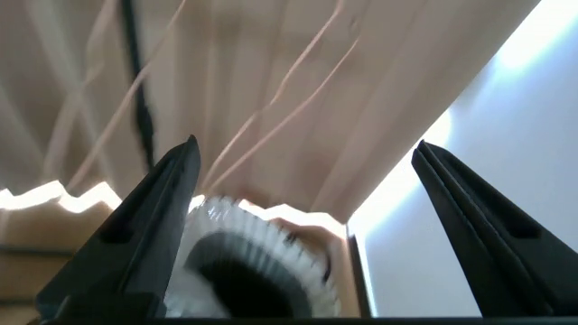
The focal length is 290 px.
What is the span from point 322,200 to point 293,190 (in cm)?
14.4

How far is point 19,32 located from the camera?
23.44 inches

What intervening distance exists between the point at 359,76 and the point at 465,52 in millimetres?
276

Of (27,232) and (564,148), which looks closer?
(564,148)

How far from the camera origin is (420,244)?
896 mm

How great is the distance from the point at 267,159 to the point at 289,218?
0.339 metres

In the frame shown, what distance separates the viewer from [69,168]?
0.951 meters

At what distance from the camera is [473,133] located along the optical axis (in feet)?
2.588

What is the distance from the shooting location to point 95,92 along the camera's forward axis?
2.449 ft

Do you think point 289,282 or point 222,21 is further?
point 289,282

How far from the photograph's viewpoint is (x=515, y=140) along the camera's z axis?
0.694 meters

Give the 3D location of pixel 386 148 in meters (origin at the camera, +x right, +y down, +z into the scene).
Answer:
(0.352, -0.057, 1.019)

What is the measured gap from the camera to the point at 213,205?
0.817 meters

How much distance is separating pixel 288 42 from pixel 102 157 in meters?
0.717

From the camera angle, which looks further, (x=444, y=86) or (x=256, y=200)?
(x=256, y=200)

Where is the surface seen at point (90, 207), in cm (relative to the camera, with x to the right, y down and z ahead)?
(-73.4, 15.9, 108.9)

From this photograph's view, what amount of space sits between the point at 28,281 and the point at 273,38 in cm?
105.5

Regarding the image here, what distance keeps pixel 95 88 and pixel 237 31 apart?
0.393m

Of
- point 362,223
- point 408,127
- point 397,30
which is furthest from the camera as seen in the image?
point 362,223

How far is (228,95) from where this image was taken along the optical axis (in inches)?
32.67

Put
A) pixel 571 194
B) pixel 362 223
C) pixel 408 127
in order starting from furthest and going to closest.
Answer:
pixel 362 223 → pixel 408 127 → pixel 571 194

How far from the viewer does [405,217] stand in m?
0.956

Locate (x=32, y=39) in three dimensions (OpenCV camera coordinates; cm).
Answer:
(-53.8, -26.8, 61.3)
